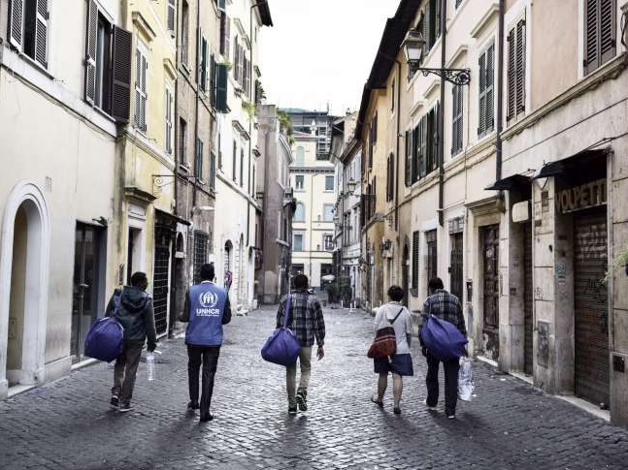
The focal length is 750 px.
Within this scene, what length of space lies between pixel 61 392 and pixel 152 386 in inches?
50.6

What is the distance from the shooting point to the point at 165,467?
20.4 feet

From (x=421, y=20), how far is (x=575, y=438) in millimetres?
16181

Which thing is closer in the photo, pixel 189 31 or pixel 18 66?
pixel 18 66

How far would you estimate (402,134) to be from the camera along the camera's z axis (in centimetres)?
2487

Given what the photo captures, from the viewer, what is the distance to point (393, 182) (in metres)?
27.3

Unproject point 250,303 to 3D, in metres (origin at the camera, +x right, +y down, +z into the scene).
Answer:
(-2.95, 3.22, 35.21)

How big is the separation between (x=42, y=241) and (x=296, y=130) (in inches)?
2606

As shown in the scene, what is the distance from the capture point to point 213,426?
314 inches

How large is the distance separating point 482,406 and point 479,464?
3.08m

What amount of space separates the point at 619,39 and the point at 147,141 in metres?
10.4

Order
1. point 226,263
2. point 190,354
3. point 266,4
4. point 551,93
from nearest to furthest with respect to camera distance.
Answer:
point 190,354 → point 551,93 → point 226,263 → point 266,4

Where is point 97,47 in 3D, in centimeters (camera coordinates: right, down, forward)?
(-380, -328, 1312)

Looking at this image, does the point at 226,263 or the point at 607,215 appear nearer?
the point at 607,215

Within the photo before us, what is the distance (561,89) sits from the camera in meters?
10.3

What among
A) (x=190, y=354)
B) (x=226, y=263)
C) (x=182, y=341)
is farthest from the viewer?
(x=226, y=263)

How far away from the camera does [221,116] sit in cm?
2692

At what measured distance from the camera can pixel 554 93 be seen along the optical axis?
1054cm

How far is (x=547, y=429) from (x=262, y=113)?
1402 inches

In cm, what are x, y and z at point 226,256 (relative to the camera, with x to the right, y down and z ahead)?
(-344, 84, 2959)

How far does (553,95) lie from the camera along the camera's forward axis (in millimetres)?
10576

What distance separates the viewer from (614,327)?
8.39 meters

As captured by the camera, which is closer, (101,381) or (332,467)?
(332,467)
